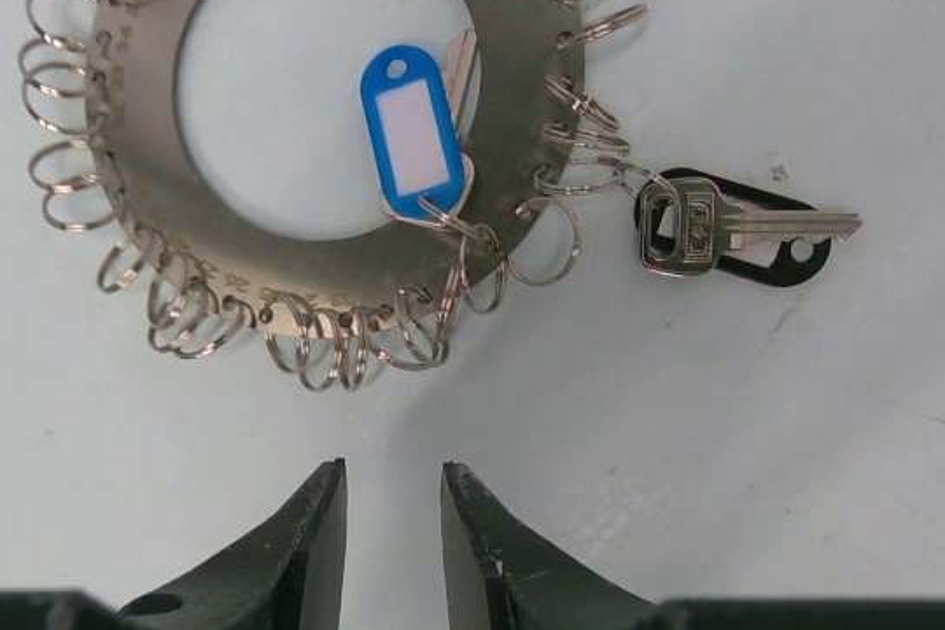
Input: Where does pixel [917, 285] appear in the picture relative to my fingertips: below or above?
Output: In the picture, pixel [917, 285] is above the fingertips.
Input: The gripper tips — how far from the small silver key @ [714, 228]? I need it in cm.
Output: My estimate: 10.2 cm.
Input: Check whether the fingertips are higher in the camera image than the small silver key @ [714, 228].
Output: No.
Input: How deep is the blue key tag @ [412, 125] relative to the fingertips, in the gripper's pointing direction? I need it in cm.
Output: The blue key tag @ [412, 125] is 8.6 cm ahead.
